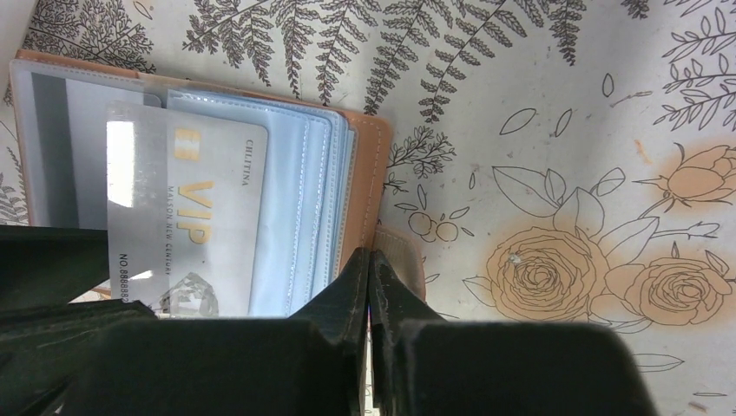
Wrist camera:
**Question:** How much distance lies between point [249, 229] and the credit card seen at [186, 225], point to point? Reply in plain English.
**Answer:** My estimate is 2.5 centimeters.

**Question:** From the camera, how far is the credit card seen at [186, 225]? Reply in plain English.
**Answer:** Depth: 14.6 centimeters.

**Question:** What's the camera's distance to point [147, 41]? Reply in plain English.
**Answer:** Point [147, 41] sits about 15.3 centimeters away.

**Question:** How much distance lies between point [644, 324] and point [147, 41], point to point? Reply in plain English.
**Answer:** Around 21.9 centimeters, point to point.

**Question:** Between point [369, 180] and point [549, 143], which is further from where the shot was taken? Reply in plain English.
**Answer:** I think point [369, 180].

